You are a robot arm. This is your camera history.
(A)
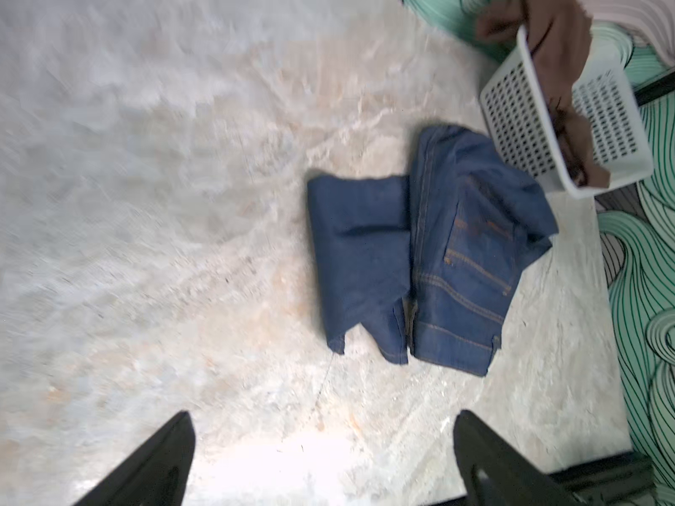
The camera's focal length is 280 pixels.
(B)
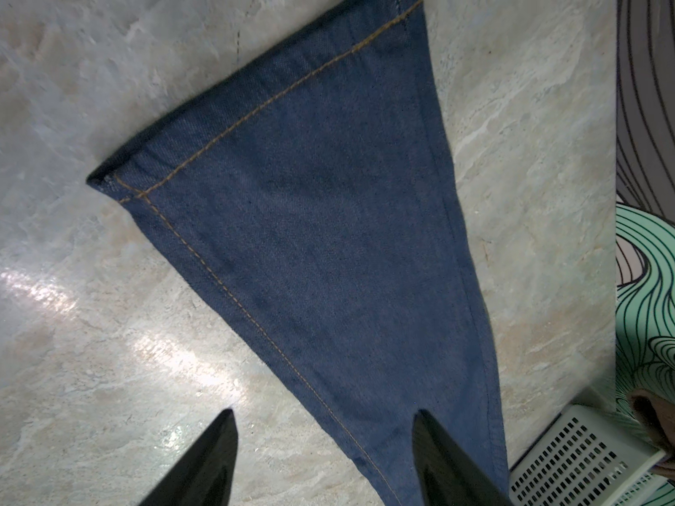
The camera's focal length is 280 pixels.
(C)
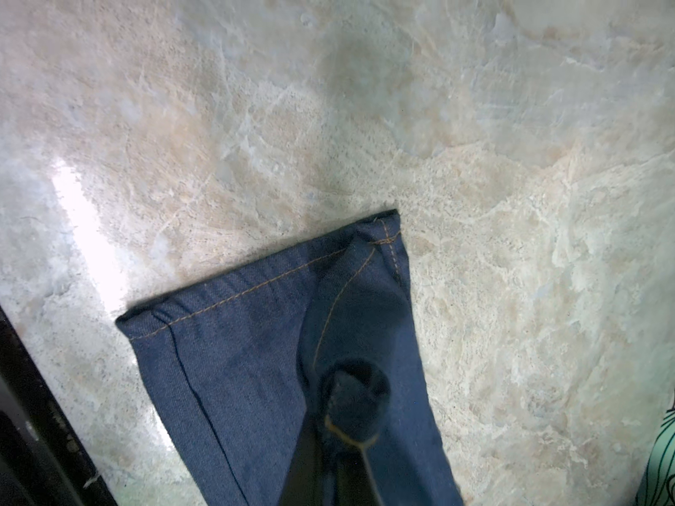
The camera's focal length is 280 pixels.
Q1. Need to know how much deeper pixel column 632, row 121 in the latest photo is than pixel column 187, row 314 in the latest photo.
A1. 10.4 cm

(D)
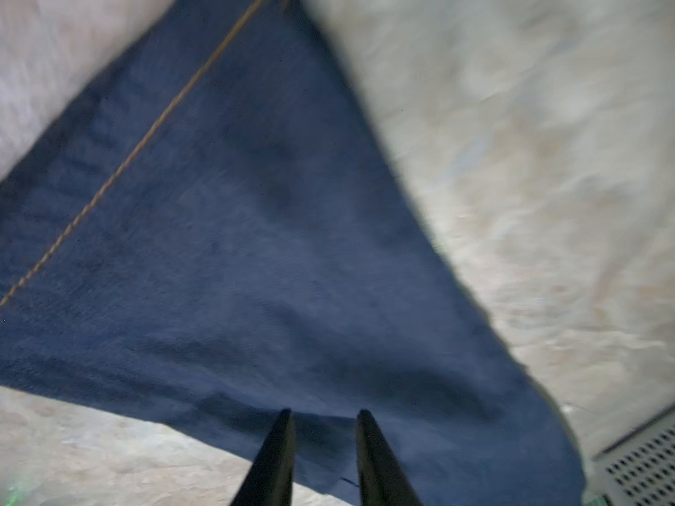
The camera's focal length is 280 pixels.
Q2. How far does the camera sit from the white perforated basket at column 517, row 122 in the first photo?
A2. 47.8 cm

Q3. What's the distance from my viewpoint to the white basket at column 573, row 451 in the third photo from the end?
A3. 44.3 cm

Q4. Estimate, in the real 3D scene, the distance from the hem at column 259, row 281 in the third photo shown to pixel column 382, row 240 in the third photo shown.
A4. 7.7 cm

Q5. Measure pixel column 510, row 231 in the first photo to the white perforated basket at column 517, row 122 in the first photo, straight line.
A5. 17.8 cm

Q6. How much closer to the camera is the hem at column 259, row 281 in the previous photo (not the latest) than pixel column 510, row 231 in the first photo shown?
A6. 27.8 cm

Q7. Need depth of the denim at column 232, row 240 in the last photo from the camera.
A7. 12.4 cm

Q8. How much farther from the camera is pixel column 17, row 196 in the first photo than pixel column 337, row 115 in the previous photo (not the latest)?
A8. 7.6 cm

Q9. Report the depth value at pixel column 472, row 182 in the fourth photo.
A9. 14.7 cm

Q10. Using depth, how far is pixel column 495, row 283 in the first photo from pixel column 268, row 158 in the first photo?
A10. 34.2 cm

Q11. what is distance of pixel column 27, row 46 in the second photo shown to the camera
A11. 9.2 cm

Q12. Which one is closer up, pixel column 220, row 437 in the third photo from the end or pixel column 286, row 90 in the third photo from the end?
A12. pixel column 220, row 437 in the third photo from the end

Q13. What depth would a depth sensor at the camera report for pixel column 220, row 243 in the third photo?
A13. 14.3 cm

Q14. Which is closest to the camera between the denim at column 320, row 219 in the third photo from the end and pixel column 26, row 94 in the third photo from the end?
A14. pixel column 26, row 94 in the third photo from the end

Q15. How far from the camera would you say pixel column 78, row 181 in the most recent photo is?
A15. 9.6 cm

